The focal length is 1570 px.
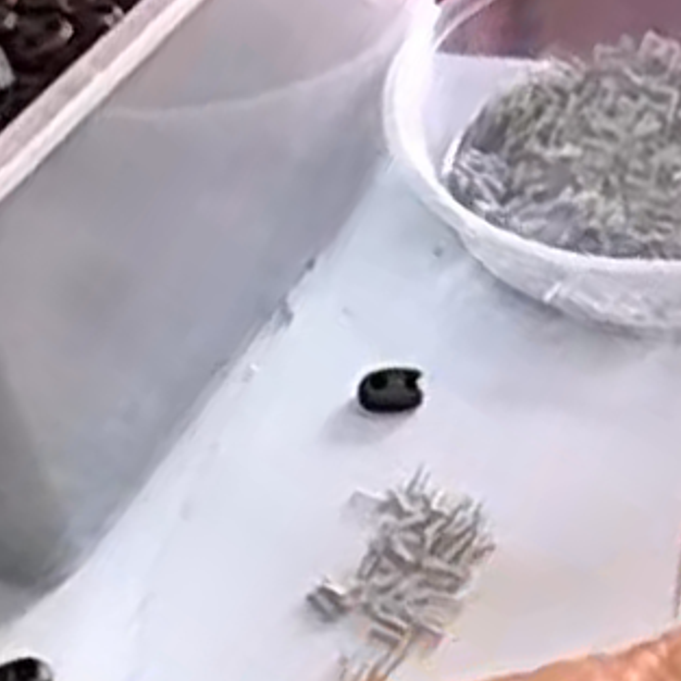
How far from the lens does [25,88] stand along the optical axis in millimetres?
497

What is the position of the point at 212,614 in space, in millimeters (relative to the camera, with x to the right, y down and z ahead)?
(-33, 71, 413)

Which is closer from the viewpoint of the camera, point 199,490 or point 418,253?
point 199,490

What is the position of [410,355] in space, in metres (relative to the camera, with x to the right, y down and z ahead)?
(0.021, 0.005, 0.475)

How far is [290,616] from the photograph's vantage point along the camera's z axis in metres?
0.408

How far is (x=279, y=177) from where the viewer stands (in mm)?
504

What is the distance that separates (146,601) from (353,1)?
26.7 cm

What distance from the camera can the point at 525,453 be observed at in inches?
17.10

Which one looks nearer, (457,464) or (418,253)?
(457,464)

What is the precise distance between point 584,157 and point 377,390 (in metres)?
0.126

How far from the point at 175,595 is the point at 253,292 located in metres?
0.115

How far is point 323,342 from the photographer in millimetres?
487

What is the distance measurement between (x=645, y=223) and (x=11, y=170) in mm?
239

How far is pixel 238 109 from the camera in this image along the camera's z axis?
19.82 inches

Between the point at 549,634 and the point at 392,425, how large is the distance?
3.31 inches

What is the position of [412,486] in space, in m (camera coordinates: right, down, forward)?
(0.020, 0.040, 0.432)

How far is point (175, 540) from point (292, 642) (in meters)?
0.050

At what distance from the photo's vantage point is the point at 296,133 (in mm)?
509

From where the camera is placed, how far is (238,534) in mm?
432

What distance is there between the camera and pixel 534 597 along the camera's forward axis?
0.404 meters
